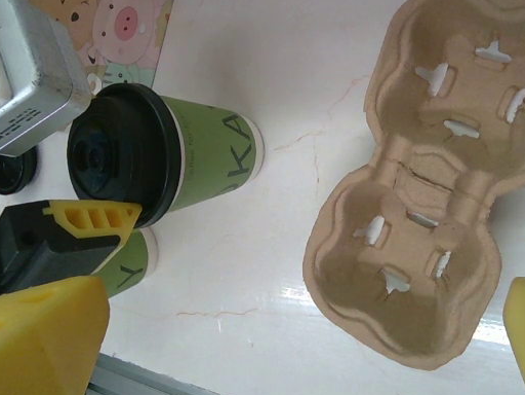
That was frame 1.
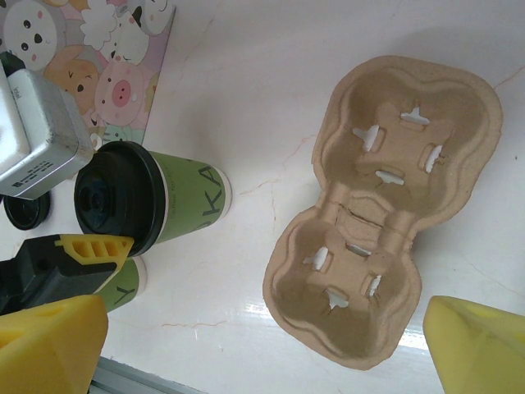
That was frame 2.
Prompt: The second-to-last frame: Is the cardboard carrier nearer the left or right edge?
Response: Right.

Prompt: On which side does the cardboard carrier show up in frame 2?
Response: Right.

